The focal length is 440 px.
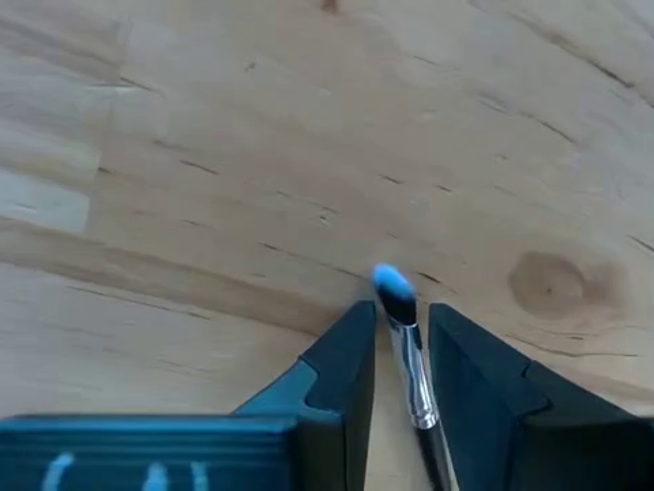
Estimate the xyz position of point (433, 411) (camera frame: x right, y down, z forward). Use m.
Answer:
(0.030, 0.047, 0.122)

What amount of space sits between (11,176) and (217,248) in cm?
3.8

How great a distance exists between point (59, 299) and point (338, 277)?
0.199 feet

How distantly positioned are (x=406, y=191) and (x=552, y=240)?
0.038 meters

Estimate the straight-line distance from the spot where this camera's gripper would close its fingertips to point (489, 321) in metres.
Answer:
0.022

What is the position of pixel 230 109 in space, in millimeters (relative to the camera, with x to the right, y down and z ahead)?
(-17, -24, 80)

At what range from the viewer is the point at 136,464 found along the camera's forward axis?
36 mm

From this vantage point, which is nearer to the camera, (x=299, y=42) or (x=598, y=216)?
(x=299, y=42)

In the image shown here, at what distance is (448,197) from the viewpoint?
0.297ft

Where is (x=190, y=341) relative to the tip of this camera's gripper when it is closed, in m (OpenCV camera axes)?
(-0.053, 0.003, 0.001)

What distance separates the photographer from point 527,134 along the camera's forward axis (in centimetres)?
8.4

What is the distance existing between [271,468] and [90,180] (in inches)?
2.77

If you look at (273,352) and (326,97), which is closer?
(326,97)

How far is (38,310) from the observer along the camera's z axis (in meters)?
0.102

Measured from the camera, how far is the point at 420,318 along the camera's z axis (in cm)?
10.8

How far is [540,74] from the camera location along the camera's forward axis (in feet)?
0.254

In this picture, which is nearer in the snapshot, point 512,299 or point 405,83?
point 405,83

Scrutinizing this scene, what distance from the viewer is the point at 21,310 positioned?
102mm

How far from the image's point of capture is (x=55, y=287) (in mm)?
99

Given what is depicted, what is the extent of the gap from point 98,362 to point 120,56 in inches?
2.86

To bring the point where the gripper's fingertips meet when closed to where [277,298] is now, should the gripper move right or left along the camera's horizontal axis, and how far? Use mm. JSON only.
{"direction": "left", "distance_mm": 31}

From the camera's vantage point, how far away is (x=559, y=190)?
0.298ft

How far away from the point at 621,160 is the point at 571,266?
28 mm

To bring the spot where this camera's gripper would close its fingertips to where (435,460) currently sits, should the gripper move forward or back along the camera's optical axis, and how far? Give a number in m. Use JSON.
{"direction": "forward", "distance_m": 0.029}

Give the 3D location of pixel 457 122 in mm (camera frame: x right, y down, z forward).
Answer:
(25, -23, 82)
